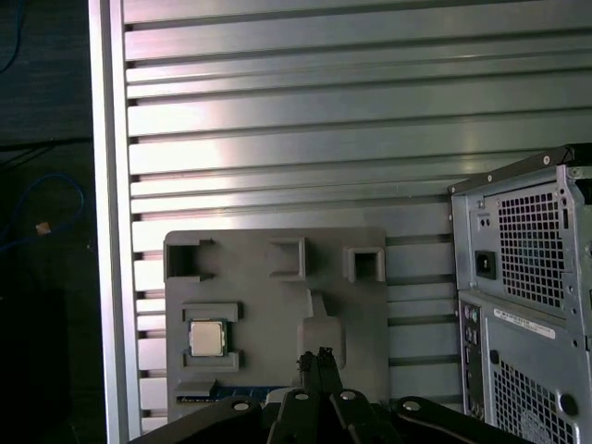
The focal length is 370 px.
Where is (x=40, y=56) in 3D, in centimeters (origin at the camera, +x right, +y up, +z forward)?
(-91.6, 60.7, 129.4)

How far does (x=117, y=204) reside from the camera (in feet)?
1.241

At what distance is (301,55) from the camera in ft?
1.228

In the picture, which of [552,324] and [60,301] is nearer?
[552,324]

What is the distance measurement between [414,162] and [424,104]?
5.9 centimetres

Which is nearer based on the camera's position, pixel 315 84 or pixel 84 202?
pixel 315 84

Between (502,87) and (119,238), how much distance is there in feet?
1.378

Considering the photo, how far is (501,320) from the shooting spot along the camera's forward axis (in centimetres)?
27.3

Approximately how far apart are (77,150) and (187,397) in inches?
48.30

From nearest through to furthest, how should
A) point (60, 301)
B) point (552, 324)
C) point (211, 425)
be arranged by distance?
point (211, 425) → point (552, 324) → point (60, 301)

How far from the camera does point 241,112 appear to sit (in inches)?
14.75

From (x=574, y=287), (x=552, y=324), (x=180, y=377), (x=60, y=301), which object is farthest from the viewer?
(x=60, y=301)

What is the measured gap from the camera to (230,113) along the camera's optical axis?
1.230ft

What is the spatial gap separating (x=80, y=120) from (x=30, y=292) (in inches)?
23.76

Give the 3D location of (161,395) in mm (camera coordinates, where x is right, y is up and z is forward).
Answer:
(-137, -172, 369)

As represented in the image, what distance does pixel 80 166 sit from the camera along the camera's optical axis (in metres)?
1.271

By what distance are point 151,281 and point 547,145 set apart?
0.423m

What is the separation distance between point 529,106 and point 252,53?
0.288 meters

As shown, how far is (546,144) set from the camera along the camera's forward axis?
363 mm

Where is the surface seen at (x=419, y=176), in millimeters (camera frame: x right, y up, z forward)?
(124, 50, 367)

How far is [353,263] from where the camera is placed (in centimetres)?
32.0

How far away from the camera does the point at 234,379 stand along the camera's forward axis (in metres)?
0.360
